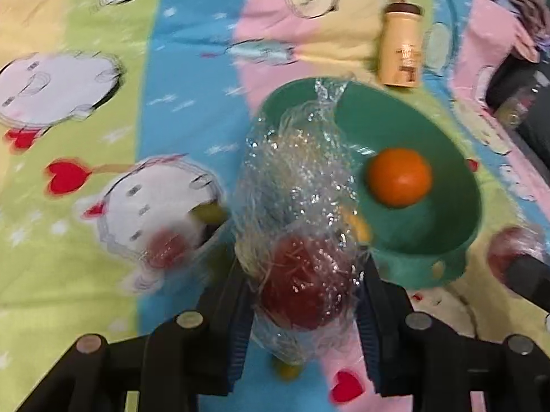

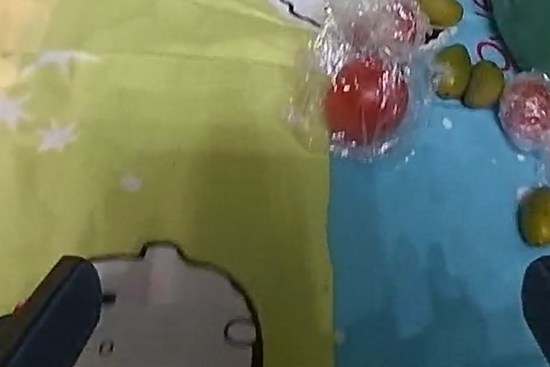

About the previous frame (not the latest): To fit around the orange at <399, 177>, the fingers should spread 6.7 cm.
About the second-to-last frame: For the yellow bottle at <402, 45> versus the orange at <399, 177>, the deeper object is the yellow bottle.
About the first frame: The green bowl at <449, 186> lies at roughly 31.9 cm from the camera.
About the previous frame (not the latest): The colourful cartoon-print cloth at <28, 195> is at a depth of 20.5 cm.
